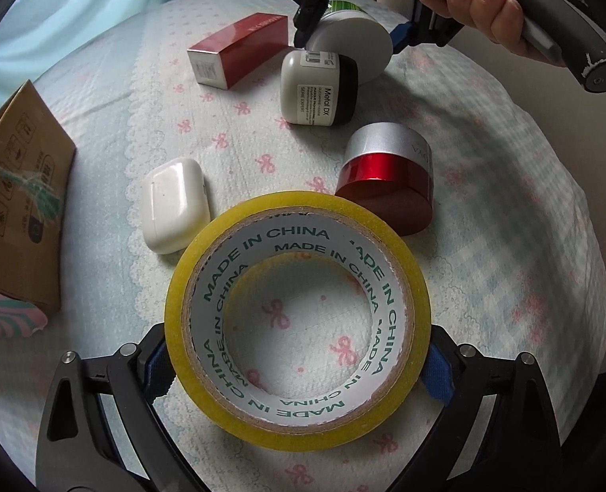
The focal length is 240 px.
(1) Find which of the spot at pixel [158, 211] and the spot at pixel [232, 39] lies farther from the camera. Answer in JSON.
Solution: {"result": "spot at pixel [232, 39]"}
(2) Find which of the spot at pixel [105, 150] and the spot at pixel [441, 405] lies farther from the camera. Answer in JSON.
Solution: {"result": "spot at pixel [105, 150]"}
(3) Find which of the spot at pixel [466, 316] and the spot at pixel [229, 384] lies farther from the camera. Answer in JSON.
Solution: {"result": "spot at pixel [466, 316]"}
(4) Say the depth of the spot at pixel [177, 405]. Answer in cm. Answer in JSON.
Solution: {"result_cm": 9.7}
